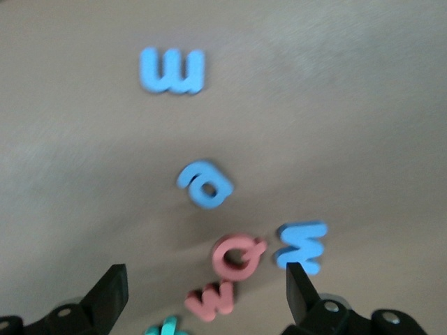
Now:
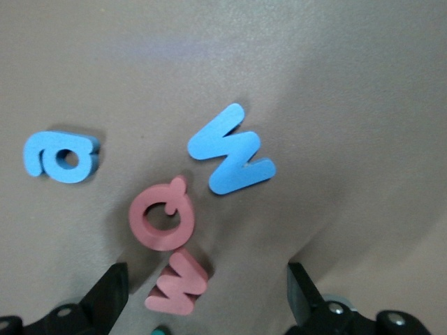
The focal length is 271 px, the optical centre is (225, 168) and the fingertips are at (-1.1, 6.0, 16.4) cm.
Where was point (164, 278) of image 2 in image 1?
[209, 293]
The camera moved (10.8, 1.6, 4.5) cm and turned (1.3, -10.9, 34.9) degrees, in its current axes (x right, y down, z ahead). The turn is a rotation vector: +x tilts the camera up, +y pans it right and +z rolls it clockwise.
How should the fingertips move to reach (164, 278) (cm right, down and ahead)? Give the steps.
Match in image 1: (209, 293)
Lens distortion: small
Corrected for the turn = (209, 293) rotated by (-1.3, 10.9, -34.9) degrees = (338, 275)
Disparity in x = 338 - 164 = 174 px
Pixels from centre = 338 - 225 = 113 px
Depth = (focal length * move right - pixels from centre * move ahead) / disparity = (271 * 10.8 - 113 * 4.5) / 174 = (2926.8 - 508.5) / 174 = 2418.3 / 174 = 13.9 cm
Right of the camera = (x - centre x) * depth / focal length = (164 - 225) * 13.9 / 271 = -3.1 cm
Down from the camera = (y - centre y) * depth / focal length = (278 - 168) * 13.9 / 271 = 5.6 cm
Offset = (right, down, depth) - fingertips = (-3.1, 5.6, 13.9) - (-1.1, 6.0, 16.4) = (-2.0, -0.4, -2.5) cm
Is that point where the fingertips would close? maybe
